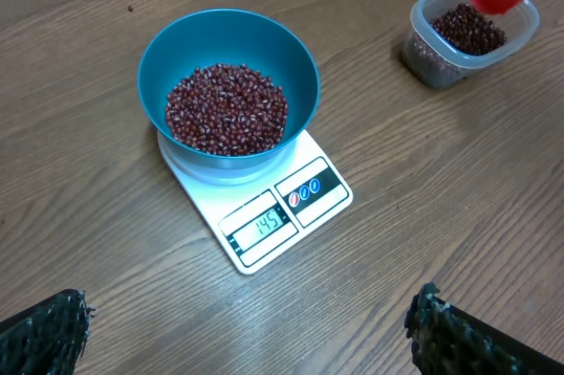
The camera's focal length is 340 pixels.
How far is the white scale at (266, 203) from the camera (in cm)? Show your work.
Physical size: about 15.0 cm
Edge pixels: (198, 208), (309, 134)
Apparent size = sqrt((309 - 198)^2 + (208 - 134)^2) = 133 px
Depth = focal length * physical size / apparent size = 340 * 15.0 / 133 = 38.3 cm
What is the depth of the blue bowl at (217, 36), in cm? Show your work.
Physical size: about 16.2 cm
Edge pixels: (165, 135), (291, 33)
Apparent size = sqrt((291 - 165)^2 + (135 - 33)^2) = 162 px
Depth = focal length * physical size / apparent size = 340 * 16.2 / 162 = 34.0 cm
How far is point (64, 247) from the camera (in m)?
0.341
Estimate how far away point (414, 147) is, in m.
0.425
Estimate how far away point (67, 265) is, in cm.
33.4
